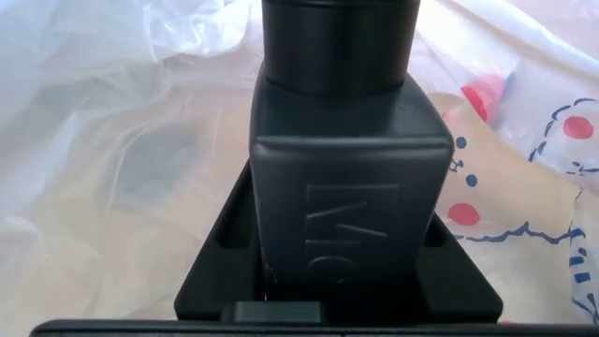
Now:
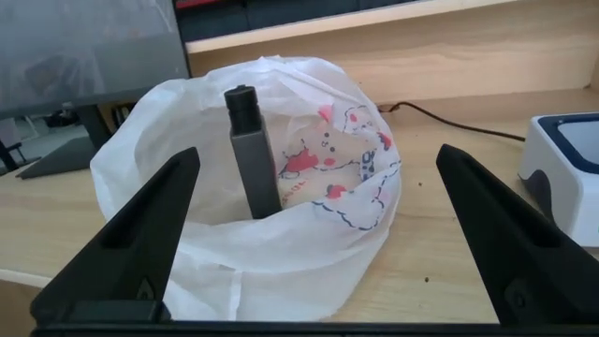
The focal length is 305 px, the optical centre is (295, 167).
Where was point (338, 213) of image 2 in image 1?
out of view
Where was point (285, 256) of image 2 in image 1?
out of view
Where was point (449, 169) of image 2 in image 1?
on the gripper
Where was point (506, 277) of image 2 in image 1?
on the gripper
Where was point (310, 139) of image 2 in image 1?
hidden
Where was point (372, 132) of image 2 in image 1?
out of view
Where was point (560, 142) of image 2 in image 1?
out of view
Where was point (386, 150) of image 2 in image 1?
out of view
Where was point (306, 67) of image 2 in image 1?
out of view
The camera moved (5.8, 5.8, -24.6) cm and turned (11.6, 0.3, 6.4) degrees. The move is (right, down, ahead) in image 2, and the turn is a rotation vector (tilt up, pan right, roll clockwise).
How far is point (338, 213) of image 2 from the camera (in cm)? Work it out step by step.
In image 1: out of view, so can't triangulate
Depth ≈ 27.7 cm
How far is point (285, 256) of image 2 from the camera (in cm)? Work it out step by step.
In image 1: out of view, so can't triangulate
Depth ≈ 24.8 cm
